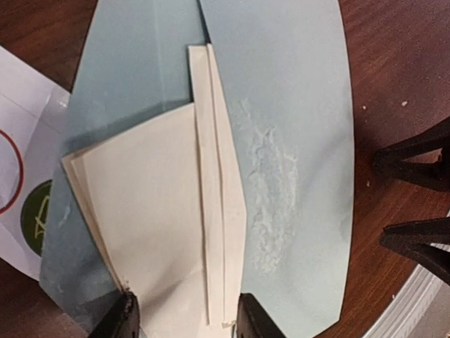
Putting the green seal into the spot the envelope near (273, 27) currently occupies means moving it which way in the image, left or right? Return JSON. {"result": "right"}
In OpenGL-style texture coordinates with v = 0 at the bottom of the image, which has the greater v, the envelope or the green seal? Return JSON. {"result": "the envelope"}
If I pad the canvas so the green seal ends up centred, which side needs the extra padding, right or left? Return JSON. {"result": "left"}
If this image is rotated 90 degrees clockwise, would the envelope end up below or above the gripper? Return JSON. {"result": "below"}
